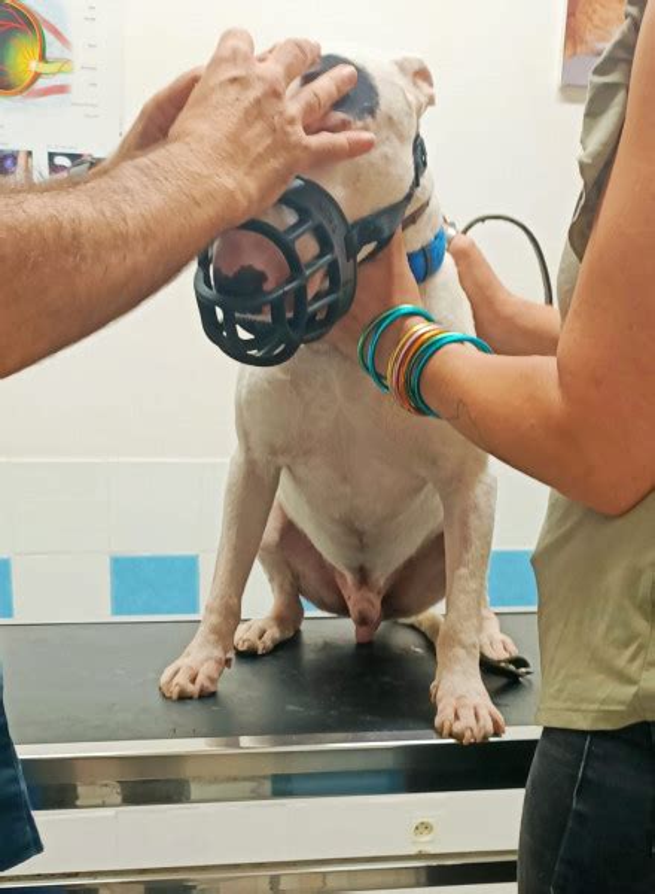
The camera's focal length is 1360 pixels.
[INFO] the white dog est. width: 0.25 metres
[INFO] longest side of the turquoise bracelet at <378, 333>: 0.07 metres
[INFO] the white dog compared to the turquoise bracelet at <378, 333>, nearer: the turquoise bracelet
